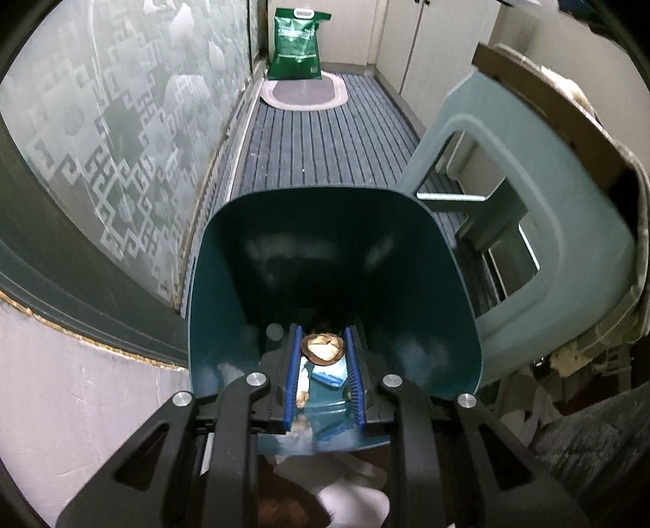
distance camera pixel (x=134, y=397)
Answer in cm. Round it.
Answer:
13 centimetres
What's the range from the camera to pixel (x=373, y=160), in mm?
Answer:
691 millimetres
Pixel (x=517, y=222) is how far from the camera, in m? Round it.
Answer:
0.40 metres
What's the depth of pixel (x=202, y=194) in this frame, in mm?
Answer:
407 millimetres
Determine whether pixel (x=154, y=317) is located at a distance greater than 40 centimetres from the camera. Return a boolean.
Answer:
False
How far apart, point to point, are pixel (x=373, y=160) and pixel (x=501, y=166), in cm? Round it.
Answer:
59 centimetres
